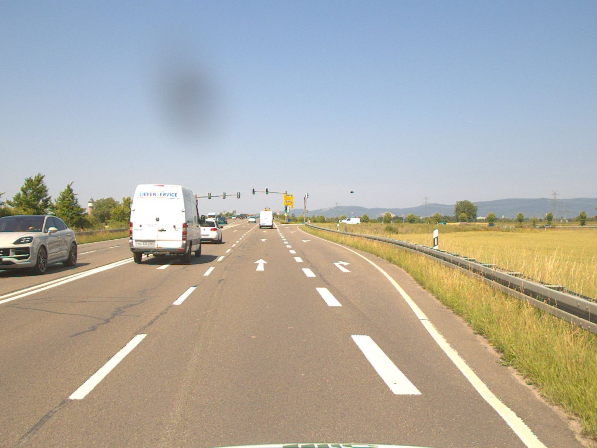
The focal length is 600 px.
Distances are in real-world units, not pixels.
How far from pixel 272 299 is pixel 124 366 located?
566 cm

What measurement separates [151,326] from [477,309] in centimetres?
476

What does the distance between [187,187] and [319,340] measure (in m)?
14.8

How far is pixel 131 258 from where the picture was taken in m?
22.7

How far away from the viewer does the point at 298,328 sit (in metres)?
8.73

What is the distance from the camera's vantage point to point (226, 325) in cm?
877

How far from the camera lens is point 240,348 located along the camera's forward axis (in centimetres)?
732

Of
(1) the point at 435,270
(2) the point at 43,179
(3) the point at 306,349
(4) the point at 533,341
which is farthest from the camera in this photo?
(2) the point at 43,179

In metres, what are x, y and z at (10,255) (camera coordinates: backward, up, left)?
(-16.67, -0.84, 7.97)

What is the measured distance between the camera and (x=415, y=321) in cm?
944

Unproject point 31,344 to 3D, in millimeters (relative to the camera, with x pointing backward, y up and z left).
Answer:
(-7386, -1399, 3269)

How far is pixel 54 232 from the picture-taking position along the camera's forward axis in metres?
18.3

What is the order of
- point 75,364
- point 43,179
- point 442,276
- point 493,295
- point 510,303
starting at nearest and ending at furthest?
point 75,364, point 510,303, point 493,295, point 442,276, point 43,179

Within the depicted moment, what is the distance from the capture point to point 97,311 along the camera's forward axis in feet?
33.1

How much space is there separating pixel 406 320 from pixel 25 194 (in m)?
47.2

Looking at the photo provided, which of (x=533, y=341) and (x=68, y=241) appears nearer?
(x=533, y=341)

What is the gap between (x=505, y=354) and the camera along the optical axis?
23.1 feet

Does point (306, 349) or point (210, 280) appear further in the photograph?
point (210, 280)

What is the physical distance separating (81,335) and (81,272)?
960cm

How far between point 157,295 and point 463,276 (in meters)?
5.93

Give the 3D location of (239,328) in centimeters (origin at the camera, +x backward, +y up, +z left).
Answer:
(-853, -140, 83)

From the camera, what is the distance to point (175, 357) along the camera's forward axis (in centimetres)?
679

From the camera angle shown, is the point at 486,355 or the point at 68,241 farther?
the point at 68,241
